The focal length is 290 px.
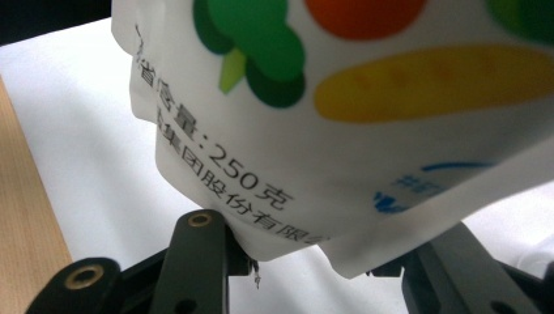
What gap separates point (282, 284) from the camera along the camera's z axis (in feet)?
0.421

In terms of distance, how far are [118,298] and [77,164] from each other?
15.8cm

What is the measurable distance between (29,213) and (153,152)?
76 mm

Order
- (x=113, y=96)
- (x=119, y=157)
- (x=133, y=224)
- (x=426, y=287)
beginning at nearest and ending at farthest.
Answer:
(x=426, y=287)
(x=133, y=224)
(x=119, y=157)
(x=113, y=96)

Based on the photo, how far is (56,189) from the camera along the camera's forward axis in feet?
0.557

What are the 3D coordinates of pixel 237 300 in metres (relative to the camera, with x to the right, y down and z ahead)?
(-0.017, 0.063, 0.125)

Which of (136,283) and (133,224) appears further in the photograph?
(133,224)

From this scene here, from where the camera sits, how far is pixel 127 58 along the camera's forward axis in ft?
0.879

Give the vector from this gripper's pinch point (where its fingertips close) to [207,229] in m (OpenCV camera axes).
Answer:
(-0.026, 0.012, -0.041)

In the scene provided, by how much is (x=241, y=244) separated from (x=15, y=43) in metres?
0.368

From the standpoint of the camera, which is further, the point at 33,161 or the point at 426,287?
the point at 33,161

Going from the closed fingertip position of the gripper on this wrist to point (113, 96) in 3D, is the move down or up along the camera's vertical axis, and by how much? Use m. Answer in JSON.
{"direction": "up", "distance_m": 0.056}

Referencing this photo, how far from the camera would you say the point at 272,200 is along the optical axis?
6.2 cm

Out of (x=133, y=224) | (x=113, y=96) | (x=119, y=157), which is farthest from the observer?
(x=113, y=96)

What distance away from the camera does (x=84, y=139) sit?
0.197 metres

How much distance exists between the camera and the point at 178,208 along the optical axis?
157 millimetres

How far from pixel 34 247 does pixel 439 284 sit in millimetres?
188

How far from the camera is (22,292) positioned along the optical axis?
0.137 metres

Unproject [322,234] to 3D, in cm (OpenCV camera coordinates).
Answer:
(1.1, 1.8, 6.6)

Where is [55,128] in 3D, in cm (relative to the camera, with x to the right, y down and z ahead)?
(-16.2, -2.0, 20.6)

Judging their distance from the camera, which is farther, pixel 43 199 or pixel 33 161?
pixel 33 161

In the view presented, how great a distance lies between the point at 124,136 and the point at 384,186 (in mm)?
194

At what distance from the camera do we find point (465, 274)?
0.183 feet

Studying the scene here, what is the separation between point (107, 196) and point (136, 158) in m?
0.030

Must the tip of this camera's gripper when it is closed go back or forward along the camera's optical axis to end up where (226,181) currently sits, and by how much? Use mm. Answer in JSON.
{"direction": "back", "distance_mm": 48}

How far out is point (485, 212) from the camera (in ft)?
0.496

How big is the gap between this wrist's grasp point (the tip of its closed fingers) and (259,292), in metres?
0.058
